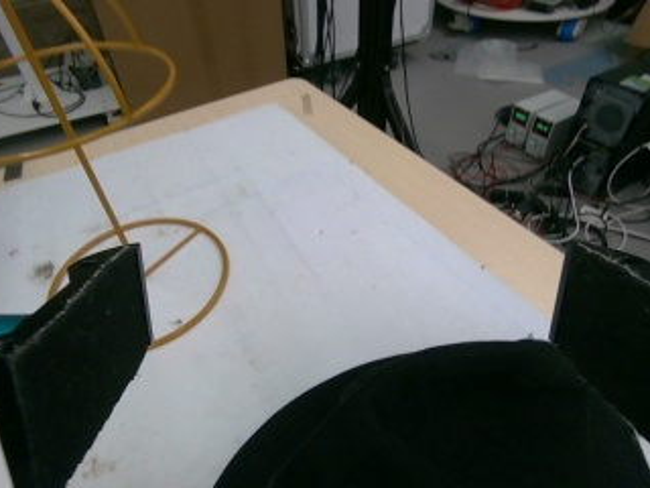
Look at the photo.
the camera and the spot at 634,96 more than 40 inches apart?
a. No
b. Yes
b.
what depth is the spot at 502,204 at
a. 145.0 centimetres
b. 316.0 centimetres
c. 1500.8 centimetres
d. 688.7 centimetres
a.
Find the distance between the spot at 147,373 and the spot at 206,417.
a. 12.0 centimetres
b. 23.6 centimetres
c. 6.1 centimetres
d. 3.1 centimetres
c.
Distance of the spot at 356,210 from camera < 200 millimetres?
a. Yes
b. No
b.
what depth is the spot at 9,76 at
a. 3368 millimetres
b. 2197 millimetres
b.
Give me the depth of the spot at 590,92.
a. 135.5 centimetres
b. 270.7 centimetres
a.
